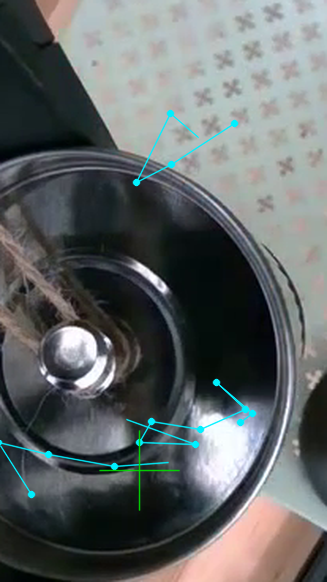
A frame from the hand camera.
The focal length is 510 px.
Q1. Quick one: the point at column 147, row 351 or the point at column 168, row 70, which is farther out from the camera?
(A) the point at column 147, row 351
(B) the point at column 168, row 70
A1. (B) the point at column 168, row 70

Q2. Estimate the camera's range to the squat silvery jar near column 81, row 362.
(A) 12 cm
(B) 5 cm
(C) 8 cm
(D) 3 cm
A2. (C) 8 cm

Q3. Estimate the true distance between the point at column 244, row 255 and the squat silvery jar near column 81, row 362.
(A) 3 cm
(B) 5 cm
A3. (A) 3 cm

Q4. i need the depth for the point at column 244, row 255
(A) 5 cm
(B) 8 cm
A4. (B) 8 cm

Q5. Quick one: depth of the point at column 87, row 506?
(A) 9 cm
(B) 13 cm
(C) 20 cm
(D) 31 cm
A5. (A) 9 cm

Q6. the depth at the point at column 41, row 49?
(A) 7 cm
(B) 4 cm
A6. (A) 7 cm

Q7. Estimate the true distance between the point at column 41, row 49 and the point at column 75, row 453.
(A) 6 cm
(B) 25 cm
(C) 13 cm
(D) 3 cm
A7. (A) 6 cm

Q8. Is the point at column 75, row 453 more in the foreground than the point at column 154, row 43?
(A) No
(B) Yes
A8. (B) Yes

